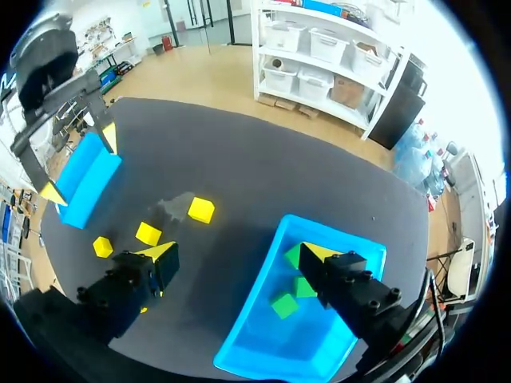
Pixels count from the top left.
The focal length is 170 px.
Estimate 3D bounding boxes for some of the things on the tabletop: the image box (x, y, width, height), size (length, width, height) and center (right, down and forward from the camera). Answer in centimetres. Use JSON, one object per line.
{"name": "yellow cube", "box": [188, 197, 27, 26], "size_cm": [3.4, 3.4, 2.9], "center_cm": [-8.4, 3.3, 26.2]}

